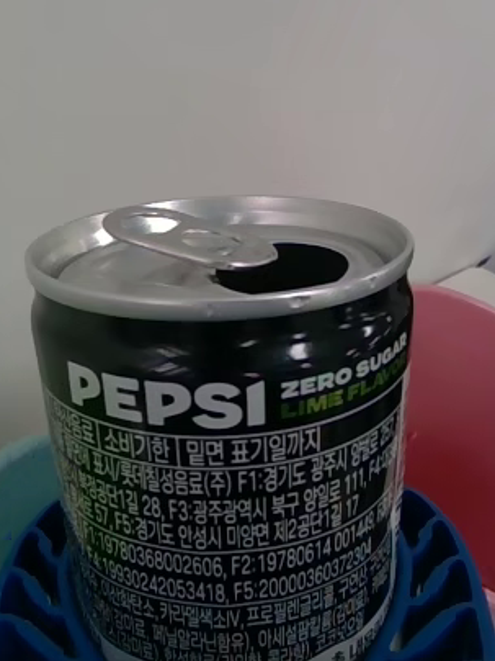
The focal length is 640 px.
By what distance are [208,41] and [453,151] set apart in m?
0.301

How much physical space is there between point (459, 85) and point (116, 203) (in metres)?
0.264

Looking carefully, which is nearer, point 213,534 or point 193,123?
point 213,534

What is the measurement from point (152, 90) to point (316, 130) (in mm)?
124

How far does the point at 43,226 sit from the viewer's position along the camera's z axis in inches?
10.76

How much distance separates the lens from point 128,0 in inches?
8.55

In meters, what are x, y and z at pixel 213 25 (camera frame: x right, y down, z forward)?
(-0.014, -0.123, 0.249)

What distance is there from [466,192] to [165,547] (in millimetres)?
567

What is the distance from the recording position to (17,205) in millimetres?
256

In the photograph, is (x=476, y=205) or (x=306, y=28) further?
(x=476, y=205)

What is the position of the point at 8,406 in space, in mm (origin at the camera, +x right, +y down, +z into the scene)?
(-133, 42, 362)

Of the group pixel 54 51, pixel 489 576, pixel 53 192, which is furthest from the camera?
pixel 489 576

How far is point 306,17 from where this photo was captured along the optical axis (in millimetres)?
279

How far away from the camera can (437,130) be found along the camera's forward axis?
0.449 metres

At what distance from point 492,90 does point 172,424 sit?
46.9cm

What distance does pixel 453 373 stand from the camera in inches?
14.52

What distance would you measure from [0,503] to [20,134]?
0.423 ft

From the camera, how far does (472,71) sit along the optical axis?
0.418 metres

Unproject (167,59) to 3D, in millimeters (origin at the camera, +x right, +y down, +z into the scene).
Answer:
(-32, -108, 248)

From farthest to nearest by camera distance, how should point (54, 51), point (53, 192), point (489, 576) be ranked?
point (489, 576)
point (53, 192)
point (54, 51)

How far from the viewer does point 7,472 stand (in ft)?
0.630

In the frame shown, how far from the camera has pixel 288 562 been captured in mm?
81

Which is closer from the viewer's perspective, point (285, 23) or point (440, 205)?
point (285, 23)
